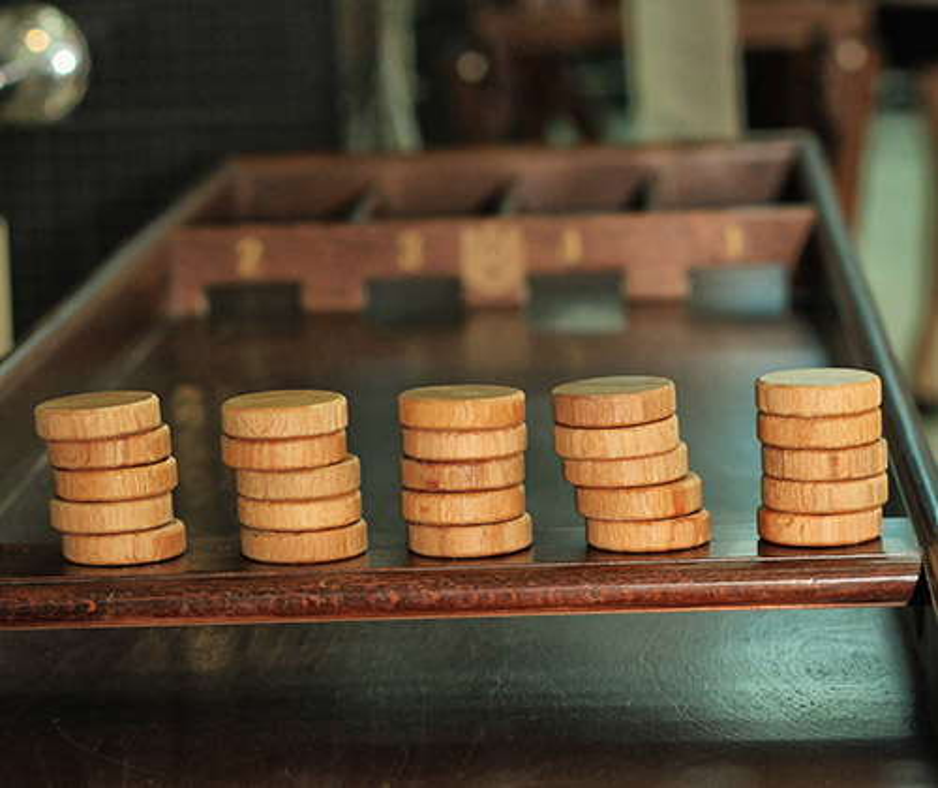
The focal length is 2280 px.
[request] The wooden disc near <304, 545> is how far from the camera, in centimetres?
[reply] Along the camera's viewing axis, the wooden disc near <304, 545> is 94.2 cm out.
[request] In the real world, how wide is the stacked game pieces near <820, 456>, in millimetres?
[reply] The stacked game pieces near <820, 456> has a width of 51 mm.
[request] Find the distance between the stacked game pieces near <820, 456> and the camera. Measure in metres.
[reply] The stacked game pieces near <820, 456> has a depth from the camera of 0.928 m.
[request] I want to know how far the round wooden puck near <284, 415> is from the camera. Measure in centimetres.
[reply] In this image, the depth of the round wooden puck near <284, 415> is roughly 93.7 cm.
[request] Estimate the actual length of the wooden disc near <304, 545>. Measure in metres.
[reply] The object referred to as the wooden disc near <304, 545> is roughly 0.052 m long.
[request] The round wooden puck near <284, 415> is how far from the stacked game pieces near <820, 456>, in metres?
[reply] The segment joining the stacked game pieces near <820, 456> and the round wooden puck near <284, 415> has a length of 0.220 m.
